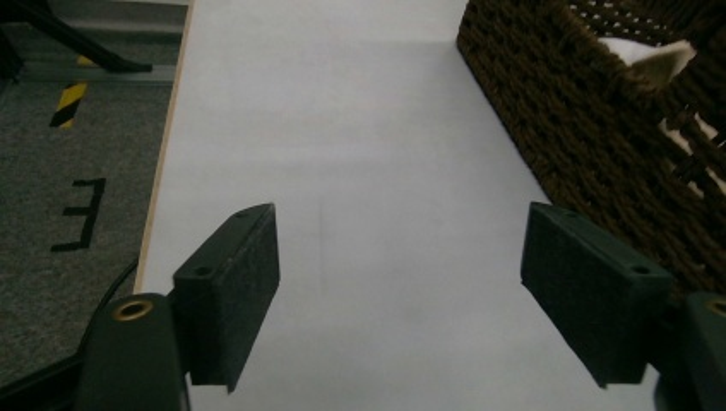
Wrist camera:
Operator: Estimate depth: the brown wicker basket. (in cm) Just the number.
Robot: 15.6
